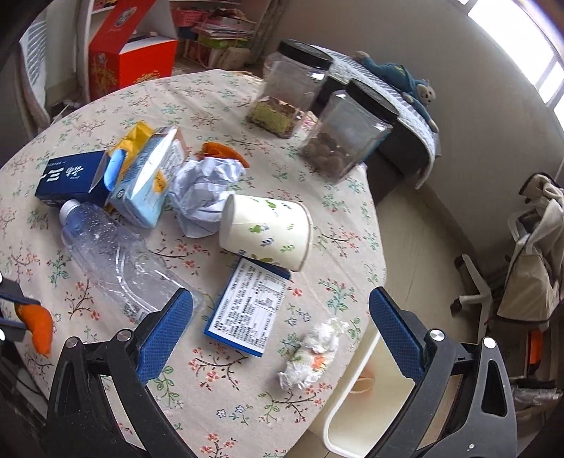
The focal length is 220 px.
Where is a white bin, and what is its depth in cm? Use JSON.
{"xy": [370, 398], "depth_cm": 34.2}
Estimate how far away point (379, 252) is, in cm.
32.4
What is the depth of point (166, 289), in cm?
18.3
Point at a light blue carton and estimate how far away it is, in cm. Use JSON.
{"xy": [148, 183], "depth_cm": 17.9}
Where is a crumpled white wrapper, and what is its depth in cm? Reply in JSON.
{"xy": [314, 352], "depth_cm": 18.2}
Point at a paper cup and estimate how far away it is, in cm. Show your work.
Pixel: (268, 229)
Endpoints: (222, 214), (311, 242)
Span in the image = sqrt((311 - 222)**2 + (242 - 214)**2) = 93 px
True span ~ 9.0 cm
Depth = focal length * true span / span in the image = 220 * 9.0 / 93 = 21.3 cm
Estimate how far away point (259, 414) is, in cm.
15.2
